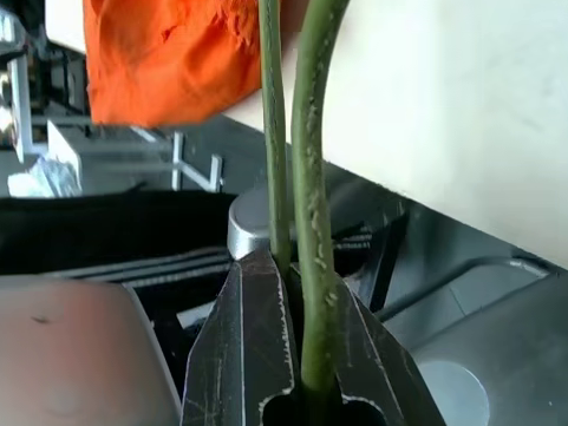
1. Not the pixel distance, the real one: how far is the surface at (151, 423) from the surface at (467, 207)? Tell me briefly.
Just about 7.7 inches.
2. Distance of the surface at (151, 423) from the lens? Answer in a sentence.
The depth is 9.5 inches.
3. distance camera the surface at (438, 69)
Answer in a sentence.
I'd say 6.2 inches.
4. What depth does the camera see the surface at (467, 207) at? Answer in a sentence.
The camera is 6.2 inches from the surface at (467, 207).
